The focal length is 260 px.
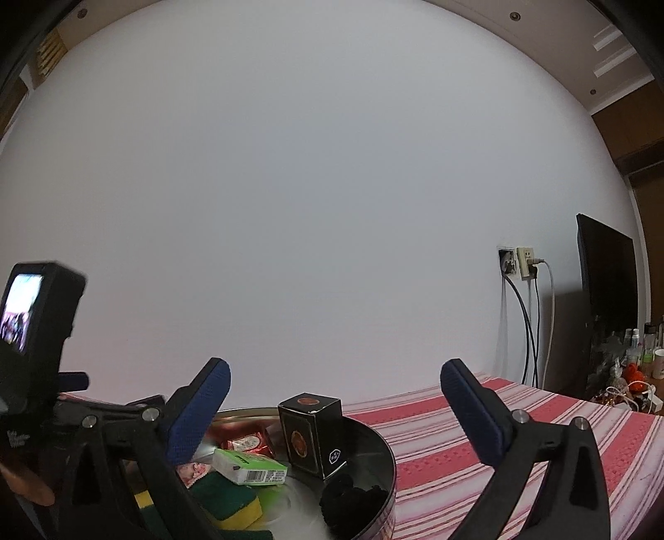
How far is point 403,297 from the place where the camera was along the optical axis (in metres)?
0.505

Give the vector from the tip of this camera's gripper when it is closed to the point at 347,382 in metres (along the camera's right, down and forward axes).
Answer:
(0.030, 0.158, 0.343)

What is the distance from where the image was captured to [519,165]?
0.621m

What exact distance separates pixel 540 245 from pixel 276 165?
80.3 centimetres

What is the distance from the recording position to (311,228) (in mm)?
478

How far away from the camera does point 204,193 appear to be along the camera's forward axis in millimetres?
441

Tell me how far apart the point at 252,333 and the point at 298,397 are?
20.3 cm

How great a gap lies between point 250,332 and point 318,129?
1.470 ft

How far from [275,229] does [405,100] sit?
1.657 feet

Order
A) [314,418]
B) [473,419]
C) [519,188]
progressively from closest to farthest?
[473,419] → [314,418] → [519,188]

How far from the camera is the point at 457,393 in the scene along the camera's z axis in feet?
0.291

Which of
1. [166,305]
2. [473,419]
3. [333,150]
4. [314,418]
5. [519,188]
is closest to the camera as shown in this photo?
[473,419]

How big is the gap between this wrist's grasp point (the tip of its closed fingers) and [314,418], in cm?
14.4

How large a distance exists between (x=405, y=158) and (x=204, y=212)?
0.455 metres

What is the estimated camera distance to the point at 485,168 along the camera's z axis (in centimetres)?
58.1

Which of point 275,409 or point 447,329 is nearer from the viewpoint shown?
point 275,409

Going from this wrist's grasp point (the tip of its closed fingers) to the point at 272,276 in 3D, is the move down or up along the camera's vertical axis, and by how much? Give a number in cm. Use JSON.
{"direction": "up", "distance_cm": 4.9}

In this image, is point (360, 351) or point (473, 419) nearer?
point (473, 419)

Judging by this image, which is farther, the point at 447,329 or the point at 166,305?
the point at 447,329

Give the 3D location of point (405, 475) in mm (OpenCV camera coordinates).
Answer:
(85, 222, 224)

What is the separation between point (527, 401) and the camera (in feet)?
1.036

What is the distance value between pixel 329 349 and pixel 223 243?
0.924 feet

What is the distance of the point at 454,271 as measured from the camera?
533mm

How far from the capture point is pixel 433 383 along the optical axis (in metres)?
0.509

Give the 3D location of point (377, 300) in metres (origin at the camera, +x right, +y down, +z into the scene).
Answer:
(0.090, 0.034, 0.494)

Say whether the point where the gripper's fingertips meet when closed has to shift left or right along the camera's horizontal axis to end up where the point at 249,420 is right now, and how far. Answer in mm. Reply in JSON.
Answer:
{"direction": "left", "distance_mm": 113}

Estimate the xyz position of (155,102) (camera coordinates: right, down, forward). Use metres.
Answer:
(-0.458, -0.468, 0.415)
